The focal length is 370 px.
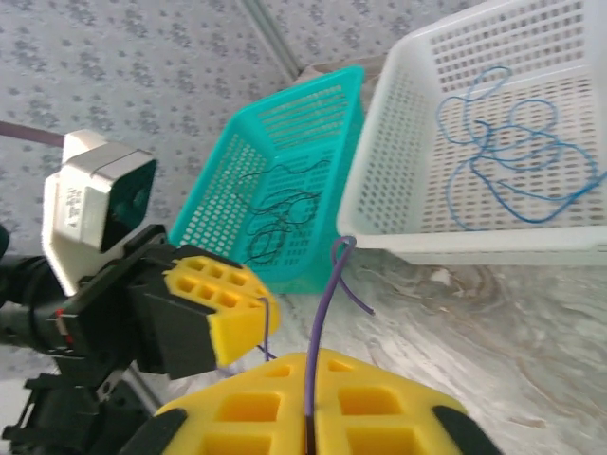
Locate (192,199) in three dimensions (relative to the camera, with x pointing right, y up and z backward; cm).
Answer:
(-16.9, 4.3, -55.5)

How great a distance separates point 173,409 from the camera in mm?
64

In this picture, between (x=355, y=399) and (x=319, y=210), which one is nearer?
(x=355, y=399)

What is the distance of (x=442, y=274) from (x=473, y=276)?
3.1 centimetres

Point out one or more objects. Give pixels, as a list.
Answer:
- thin purple cable [319, 322]

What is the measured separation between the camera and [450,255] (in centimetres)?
35.1

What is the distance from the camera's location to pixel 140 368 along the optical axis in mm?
208

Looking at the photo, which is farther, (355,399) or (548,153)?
(548,153)

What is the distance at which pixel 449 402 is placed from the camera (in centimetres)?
6.5

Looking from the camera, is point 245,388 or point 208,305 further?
point 208,305

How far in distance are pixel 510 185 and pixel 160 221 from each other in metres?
0.648

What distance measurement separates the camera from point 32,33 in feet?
1.882

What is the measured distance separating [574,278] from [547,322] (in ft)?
0.158

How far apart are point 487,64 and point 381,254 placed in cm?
29.1

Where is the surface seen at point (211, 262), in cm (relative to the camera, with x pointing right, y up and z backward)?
(-5.4, -2.0, -21.6)

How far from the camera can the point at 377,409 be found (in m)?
0.072

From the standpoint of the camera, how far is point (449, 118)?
512 millimetres

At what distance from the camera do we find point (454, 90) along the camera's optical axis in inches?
20.59
